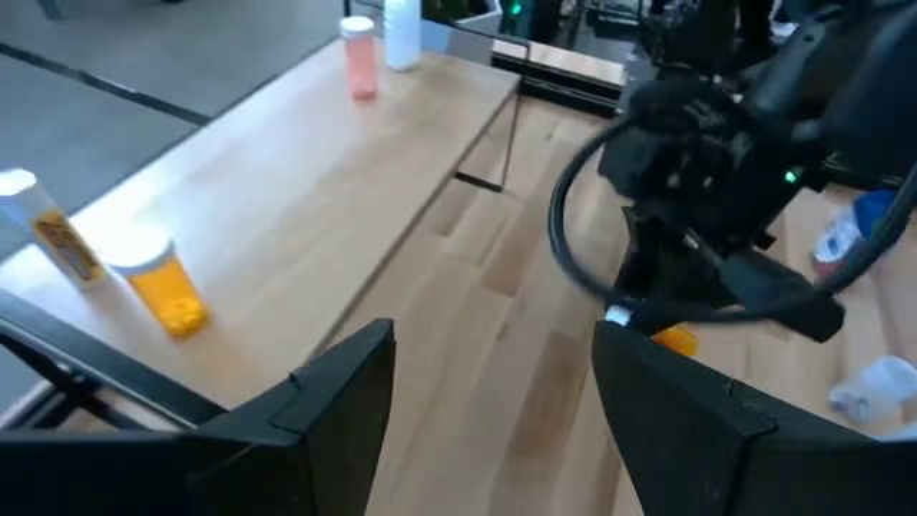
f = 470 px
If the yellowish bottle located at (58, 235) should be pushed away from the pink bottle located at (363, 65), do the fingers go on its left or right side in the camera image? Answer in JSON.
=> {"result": "right"}
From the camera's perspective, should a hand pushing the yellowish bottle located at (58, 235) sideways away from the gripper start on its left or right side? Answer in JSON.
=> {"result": "right"}
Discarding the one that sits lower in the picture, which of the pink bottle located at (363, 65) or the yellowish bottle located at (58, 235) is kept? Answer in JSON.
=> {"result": "the pink bottle"}
